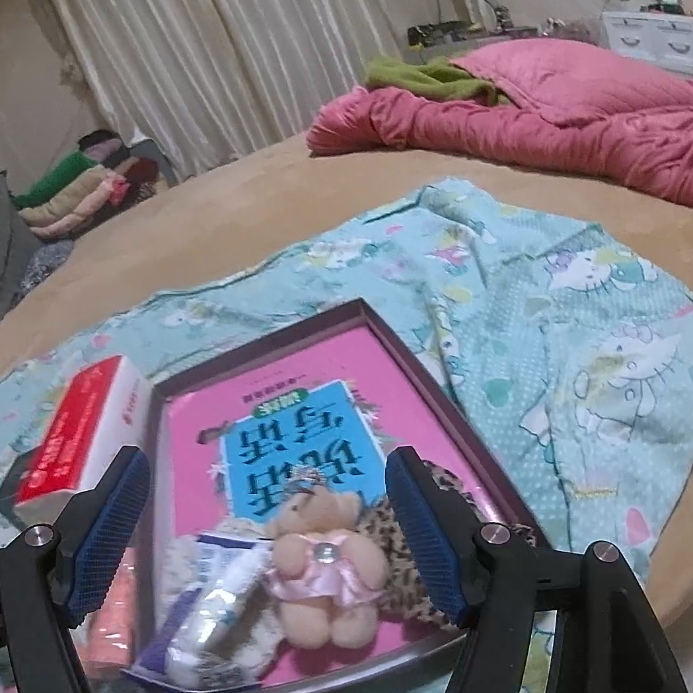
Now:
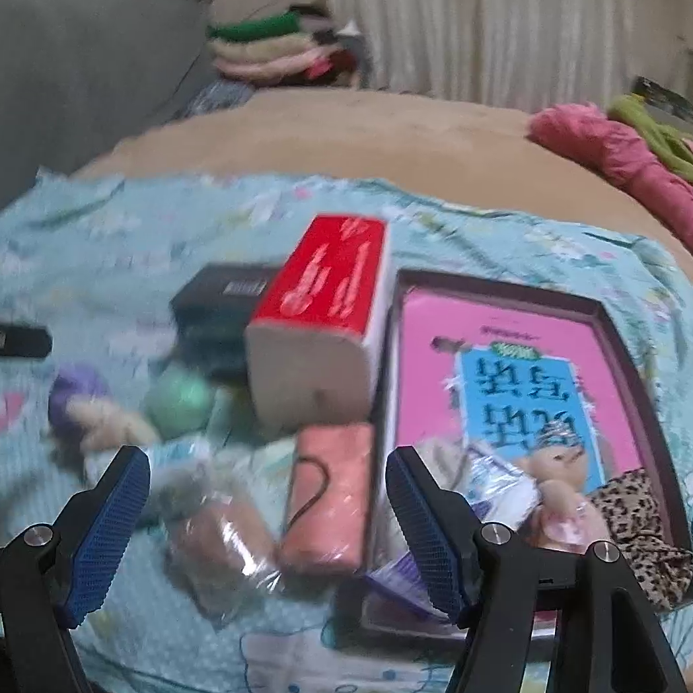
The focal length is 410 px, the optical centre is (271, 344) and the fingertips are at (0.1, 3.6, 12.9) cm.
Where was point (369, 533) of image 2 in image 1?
[139, 633]
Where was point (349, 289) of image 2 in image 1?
[71, 447]
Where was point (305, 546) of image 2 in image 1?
[91, 657]
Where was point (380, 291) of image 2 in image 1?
[102, 433]
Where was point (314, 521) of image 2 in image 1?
[95, 637]
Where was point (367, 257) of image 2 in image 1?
[94, 405]
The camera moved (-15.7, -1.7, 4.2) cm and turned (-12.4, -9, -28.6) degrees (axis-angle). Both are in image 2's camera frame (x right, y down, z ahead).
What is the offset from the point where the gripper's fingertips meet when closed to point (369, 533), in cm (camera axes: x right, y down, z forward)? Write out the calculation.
In image 1: (139, 633)
Lens distortion: too large to triangulate
Depth by eye ≈ 18.3 cm
Right of the camera ≈ 4.9 cm
Down from the camera ≈ 9.3 cm
From the fingertips = (right, down, depth) − fingertips = (4.9, 9.3, 18.3) − (0.1, 3.6, 12.9) = (4.8, 5.7, 5.4) cm
Between the fingers? no
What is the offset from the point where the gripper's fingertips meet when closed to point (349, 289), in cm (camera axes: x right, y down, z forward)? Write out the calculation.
In image 1: (71, 447)
Lens distortion: too large to triangulate
Depth by eye ≈ 25.2 cm
Right of the camera ≈ 4.9 cm
Down from the camera ≈ -3.5 cm
From the fingertips = (right, down, depth) − fingertips = (4.9, -3.5, 25.2) − (0.1, 3.6, 12.9) = (4.8, -7.1, 12.3) cm
Between the fingers? no
